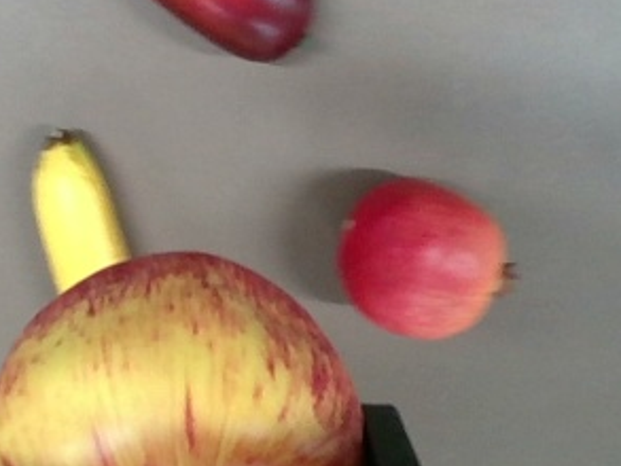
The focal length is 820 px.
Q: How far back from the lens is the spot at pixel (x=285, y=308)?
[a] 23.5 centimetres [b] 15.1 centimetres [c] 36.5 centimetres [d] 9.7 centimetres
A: b
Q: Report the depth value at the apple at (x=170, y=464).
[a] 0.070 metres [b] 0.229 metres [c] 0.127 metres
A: c
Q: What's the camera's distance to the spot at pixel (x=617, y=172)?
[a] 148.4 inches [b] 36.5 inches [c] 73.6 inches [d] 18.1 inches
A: d
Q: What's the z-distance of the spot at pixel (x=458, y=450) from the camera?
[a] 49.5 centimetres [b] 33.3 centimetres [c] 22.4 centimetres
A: a
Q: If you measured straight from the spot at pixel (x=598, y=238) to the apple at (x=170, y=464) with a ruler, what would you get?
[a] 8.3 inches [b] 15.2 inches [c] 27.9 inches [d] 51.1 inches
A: b
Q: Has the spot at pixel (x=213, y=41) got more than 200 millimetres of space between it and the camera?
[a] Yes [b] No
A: a
